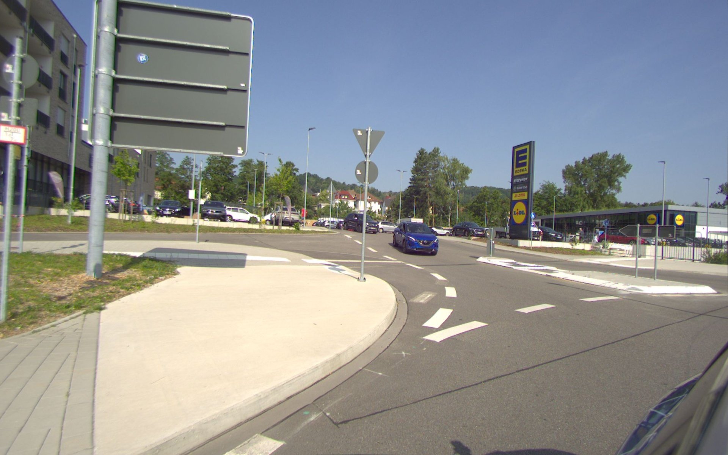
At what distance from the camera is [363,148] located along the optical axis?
31.2 feet

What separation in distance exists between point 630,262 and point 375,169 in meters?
18.9

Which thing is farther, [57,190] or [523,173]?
[57,190]

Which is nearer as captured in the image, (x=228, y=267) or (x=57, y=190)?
(x=228, y=267)

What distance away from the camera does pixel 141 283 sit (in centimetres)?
730

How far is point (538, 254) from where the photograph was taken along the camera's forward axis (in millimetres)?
23854

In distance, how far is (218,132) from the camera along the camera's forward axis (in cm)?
801

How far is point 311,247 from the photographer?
19.9 metres

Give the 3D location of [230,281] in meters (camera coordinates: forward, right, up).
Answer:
(8.31, -2.83, -1.25)

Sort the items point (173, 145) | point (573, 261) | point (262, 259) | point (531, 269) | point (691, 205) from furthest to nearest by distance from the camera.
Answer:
point (691, 205) > point (573, 261) > point (531, 269) > point (262, 259) > point (173, 145)

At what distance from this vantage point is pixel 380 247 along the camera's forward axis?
21.5 m

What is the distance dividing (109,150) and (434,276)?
9.14 m

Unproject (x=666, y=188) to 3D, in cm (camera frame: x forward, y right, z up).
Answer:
(3643, 2977, 326)

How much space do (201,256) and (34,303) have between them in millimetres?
7164

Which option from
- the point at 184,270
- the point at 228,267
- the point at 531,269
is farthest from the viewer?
the point at 531,269

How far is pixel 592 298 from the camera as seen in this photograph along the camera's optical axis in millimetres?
9263

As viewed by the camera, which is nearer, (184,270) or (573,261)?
(184,270)

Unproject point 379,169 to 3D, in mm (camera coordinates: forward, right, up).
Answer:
(9716, 517, 1334)

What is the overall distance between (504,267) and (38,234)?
19812 millimetres

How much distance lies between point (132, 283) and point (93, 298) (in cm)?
135

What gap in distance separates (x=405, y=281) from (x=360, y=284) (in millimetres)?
2331

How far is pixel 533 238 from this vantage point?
118ft

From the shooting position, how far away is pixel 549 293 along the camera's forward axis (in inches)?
383
